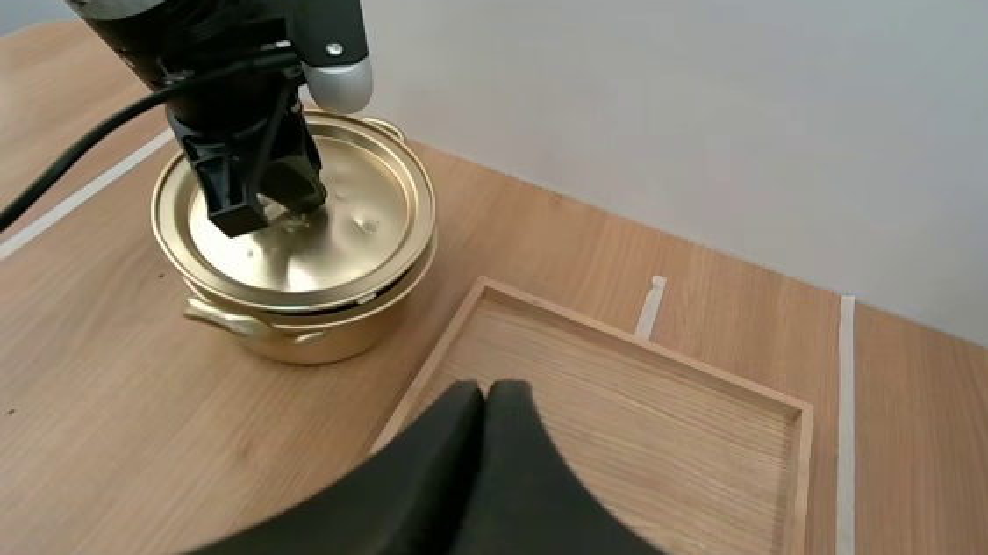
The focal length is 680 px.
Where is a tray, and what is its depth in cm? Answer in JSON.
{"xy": [695, 455], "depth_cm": 45.0}
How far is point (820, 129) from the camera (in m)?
0.508
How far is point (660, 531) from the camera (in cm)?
40.8
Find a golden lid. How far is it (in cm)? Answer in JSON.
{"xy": [325, 259], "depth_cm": 41.8}
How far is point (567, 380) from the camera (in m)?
0.474
